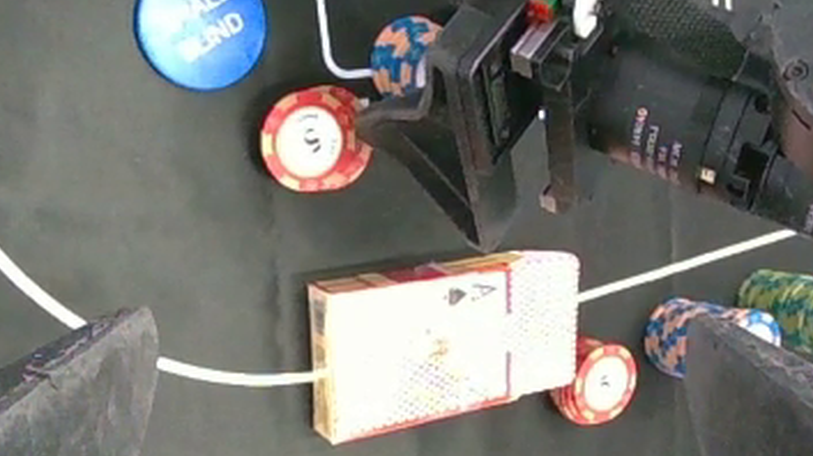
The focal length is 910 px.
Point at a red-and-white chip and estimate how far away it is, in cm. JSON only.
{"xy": [316, 153], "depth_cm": 35.8}
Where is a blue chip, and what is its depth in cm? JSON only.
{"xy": [199, 10], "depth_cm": 33.5}
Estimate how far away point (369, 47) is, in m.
0.38
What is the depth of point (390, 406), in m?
0.38
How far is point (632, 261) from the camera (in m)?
0.47
